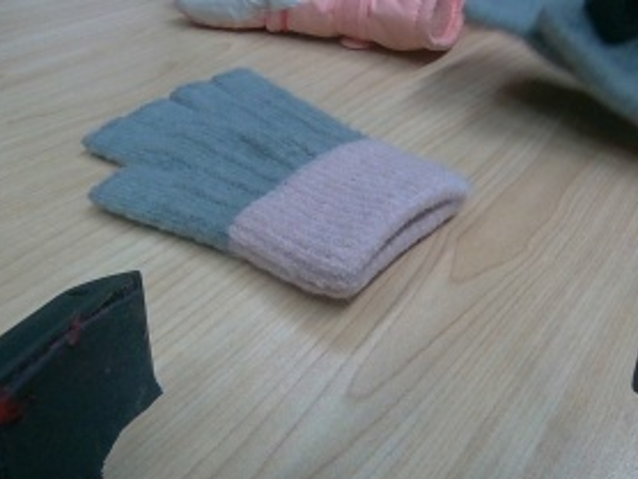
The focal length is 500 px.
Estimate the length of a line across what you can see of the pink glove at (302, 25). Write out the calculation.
True size ≈ 18.0 cm
Opposite edges: (198, 25), (462, 25)
Apparent size = 462 - 198 = 264 px
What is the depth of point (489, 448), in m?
0.130
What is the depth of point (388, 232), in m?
0.166
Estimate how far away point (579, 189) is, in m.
0.214
